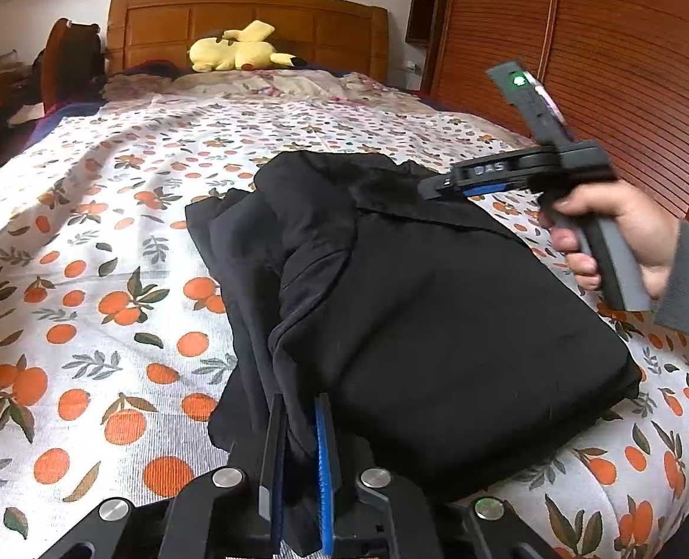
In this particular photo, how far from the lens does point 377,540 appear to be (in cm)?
6.0

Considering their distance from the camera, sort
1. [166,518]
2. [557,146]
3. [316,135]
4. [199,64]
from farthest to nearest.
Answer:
[199,64] → [316,135] → [557,146] → [166,518]

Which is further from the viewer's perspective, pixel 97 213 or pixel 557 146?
pixel 97 213

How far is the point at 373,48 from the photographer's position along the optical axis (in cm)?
177.1

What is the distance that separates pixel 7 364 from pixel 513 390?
0.272m

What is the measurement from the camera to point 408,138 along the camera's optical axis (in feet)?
2.644

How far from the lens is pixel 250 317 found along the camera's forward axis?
6.25 inches

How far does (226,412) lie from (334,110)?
1010 millimetres

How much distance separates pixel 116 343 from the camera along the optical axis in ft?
0.600

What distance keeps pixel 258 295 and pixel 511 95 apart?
243 mm

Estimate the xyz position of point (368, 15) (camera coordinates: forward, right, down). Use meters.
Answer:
(1.682, 0.186, -1.509)

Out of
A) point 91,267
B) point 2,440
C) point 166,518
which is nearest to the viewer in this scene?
point 166,518

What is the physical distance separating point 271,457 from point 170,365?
0.129 metres

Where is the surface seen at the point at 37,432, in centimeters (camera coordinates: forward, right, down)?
(11.7, -14.6, 7.1)

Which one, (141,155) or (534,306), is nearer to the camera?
(534,306)

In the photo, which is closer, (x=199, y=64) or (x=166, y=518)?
(x=166, y=518)

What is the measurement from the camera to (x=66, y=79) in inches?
32.99

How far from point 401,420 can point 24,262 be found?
1.065 feet

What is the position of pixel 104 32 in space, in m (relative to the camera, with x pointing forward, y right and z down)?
(1.205, -1.119, -1.284)

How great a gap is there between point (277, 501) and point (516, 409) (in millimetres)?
114

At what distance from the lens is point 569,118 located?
3.173 feet

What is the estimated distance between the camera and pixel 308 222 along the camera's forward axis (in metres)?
0.189

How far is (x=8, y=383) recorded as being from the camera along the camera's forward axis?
132mm
